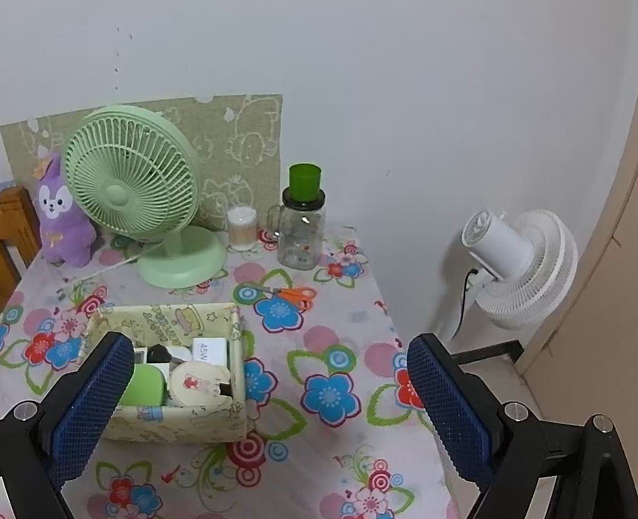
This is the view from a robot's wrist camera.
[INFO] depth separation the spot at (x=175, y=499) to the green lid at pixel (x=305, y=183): 236 mm
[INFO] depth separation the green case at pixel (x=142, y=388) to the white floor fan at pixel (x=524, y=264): 323 mm
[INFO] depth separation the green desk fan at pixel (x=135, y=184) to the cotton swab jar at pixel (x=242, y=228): 244 mm
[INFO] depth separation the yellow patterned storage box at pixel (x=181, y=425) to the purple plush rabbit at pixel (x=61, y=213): 203 mm
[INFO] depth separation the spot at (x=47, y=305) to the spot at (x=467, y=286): 272 mm
